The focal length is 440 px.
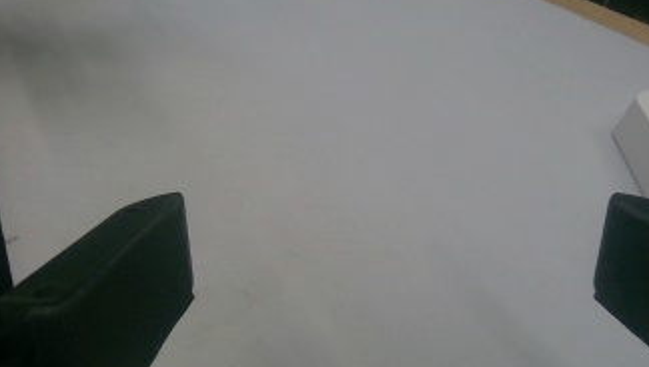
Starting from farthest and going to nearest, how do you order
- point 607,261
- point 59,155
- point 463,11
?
point 463,11 → point 59,155 → point 607,261

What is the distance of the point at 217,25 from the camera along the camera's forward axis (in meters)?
0.39

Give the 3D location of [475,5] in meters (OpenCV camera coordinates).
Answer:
(0.158, -0.186, 0.443)

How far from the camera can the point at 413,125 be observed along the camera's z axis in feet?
0.96

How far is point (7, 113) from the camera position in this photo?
0.954 feet

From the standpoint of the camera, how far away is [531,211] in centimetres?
24.1

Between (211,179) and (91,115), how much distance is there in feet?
0.34

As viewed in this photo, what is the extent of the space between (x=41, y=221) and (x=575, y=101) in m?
0.36

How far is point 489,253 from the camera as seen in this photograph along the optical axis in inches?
8.64

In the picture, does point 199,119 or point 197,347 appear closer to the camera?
point 197,347

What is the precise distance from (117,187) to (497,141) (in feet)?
0.77

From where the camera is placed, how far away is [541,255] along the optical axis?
219 mm

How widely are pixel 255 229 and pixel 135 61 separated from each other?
0.20m

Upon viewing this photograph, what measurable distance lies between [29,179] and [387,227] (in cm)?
20.0

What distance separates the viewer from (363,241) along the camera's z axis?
8.80 inches

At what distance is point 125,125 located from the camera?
28.5 centimetres

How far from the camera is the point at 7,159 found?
0.851 ft

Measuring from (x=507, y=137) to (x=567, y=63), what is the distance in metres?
0.13

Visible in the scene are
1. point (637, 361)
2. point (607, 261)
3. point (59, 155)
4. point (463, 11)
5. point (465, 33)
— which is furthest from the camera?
point (463, 11)

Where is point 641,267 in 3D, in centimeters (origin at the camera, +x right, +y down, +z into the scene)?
(6.1, 1.6, 8.0)

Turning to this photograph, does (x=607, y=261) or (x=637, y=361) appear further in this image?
(x=637, y=361)

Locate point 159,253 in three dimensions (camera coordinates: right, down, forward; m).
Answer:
(-0.029, 0.012, 0.078)

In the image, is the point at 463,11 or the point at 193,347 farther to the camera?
the point at 463,11
